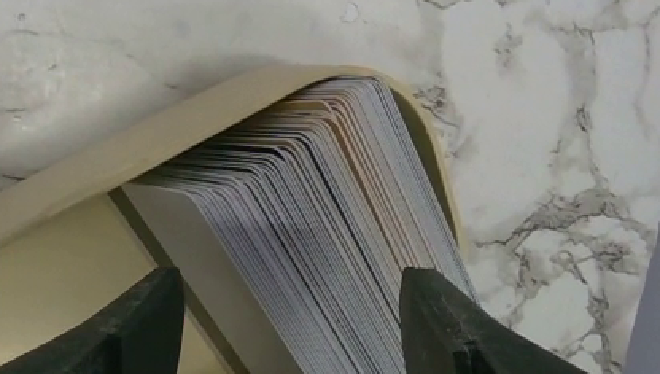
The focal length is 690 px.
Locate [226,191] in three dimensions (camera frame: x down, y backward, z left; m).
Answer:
(0.001, -0.156, 0.023)

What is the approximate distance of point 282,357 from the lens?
7.10 inches

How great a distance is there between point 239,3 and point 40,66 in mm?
62

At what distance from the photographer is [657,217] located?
365 mm

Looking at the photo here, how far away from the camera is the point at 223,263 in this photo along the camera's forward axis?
16.5 cm

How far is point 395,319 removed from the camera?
190 millimetres

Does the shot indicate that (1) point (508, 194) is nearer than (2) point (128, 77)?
No

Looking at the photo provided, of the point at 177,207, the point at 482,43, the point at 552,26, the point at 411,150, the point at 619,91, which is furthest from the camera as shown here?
the point at 619,91

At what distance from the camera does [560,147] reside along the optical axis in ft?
1.01

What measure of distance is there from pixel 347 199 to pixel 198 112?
45mm

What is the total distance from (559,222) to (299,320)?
18.5 centimetres

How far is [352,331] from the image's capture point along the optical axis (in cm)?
18.3

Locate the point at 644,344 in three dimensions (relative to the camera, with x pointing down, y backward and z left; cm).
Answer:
(9.0, -39.2, -18.0)

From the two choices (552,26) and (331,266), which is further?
(552,26)

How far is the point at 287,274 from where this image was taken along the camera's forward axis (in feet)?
0.55

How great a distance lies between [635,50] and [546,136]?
0.07 metres

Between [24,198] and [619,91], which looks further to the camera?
[619,91]

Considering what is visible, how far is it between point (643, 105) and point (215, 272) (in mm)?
255

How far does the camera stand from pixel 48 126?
185mm

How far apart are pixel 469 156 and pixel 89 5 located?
0.16 m

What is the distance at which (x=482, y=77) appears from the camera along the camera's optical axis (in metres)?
0.27

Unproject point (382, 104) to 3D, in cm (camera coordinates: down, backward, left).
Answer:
(-2.1, -17.5, -1.3)

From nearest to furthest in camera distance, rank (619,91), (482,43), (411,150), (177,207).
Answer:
(177,207)
(411,150)
(482,43)
(619,91)
